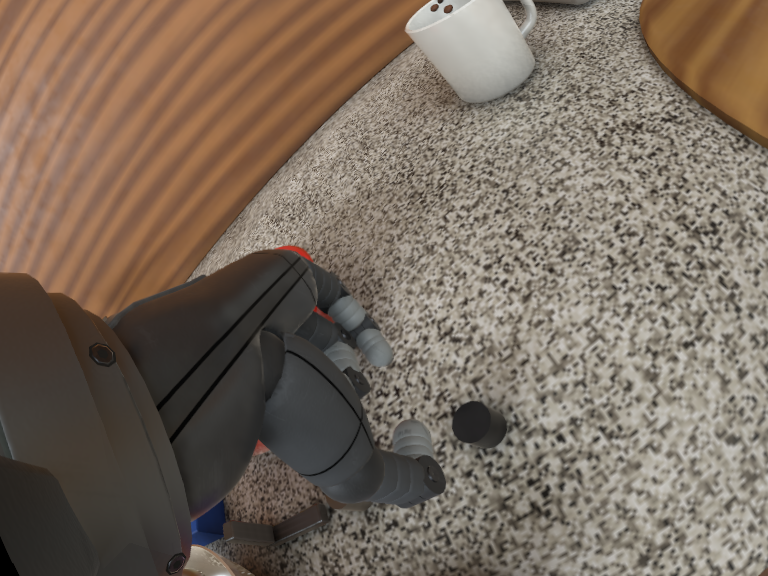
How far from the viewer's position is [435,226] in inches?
10.66

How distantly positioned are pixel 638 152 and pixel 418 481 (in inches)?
8.55

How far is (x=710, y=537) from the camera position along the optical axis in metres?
0.082

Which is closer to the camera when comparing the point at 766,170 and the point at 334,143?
the point at 766,170

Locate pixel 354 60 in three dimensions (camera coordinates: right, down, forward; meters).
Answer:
(-0.046, -0.353, 0.511)

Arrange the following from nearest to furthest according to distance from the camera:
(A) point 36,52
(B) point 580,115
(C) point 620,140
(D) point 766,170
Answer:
(D) point 766,170 < (C) point 620,140 < (B) point 580,115 < (A) point 36,52

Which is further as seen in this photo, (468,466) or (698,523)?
(468,466)

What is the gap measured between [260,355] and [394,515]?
0.158 meters

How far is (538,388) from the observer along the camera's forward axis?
0.547 ft

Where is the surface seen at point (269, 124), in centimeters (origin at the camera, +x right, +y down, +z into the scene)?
(-18.0, -25.8, 53.7)

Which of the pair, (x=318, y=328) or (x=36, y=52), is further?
(x=36, y=52)

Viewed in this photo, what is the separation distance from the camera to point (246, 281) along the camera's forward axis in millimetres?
84

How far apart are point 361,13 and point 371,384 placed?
529 mm

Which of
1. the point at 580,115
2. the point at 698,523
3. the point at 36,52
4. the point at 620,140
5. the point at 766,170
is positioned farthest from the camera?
the point at 36,52

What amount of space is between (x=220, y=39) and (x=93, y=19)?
0.212m

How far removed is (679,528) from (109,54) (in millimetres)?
737

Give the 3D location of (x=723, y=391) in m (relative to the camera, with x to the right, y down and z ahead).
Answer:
(0.140, 0.043, 0.106)

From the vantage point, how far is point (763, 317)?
104 millimetres

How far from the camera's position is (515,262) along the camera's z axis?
21.0 cm

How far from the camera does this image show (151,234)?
579 mm

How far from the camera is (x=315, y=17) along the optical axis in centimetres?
45.0

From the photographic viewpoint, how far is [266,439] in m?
0.075

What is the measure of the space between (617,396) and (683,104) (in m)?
0.194
